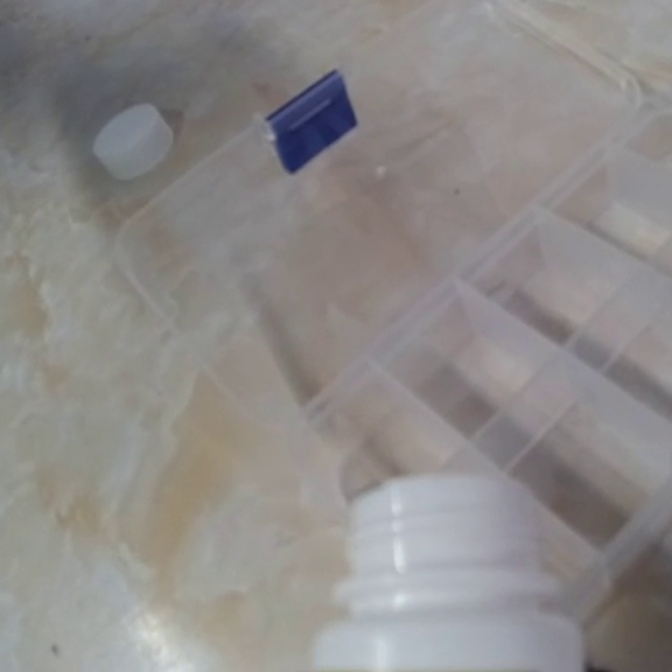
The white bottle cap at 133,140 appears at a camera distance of 24.1cm.
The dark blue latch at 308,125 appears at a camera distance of 18.3cm.
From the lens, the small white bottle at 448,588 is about 7.5cm away.
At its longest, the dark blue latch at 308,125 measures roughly 2.4cm.
